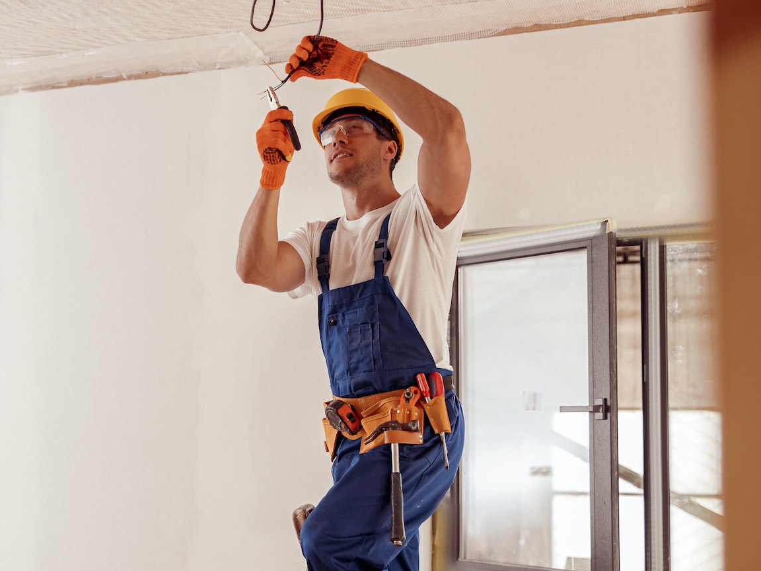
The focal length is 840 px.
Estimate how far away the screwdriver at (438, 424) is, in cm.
170.2
